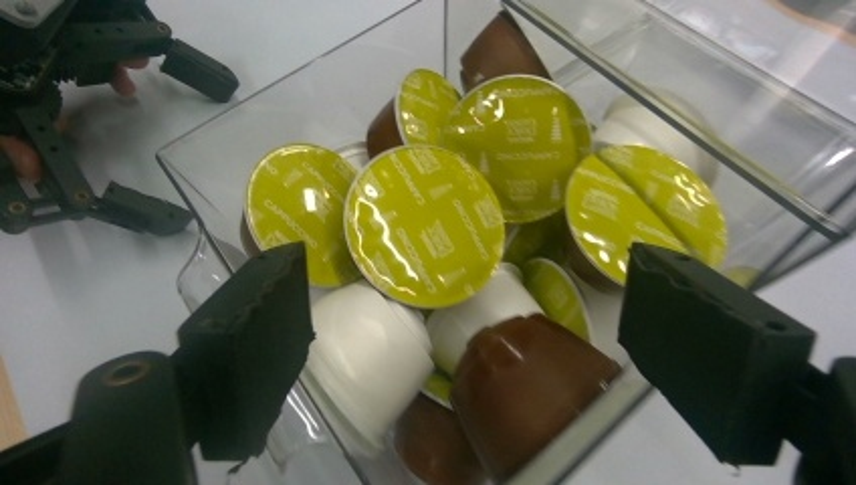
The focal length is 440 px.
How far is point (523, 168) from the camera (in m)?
0.159
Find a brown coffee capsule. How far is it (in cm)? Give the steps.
Pixel: (533, 374)
Edges: (466, 436), (570, 332)
Size in the image = sqrt((570 - 466)**2 + (436 - 332)**2) = 147 px
Physical size ~ 4.0 cm
Depth = focal length * physical size / size in the image = 440 * 4.0 / 147 = 12.0 cm
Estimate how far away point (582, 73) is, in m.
0.277
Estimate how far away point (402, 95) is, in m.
0.165
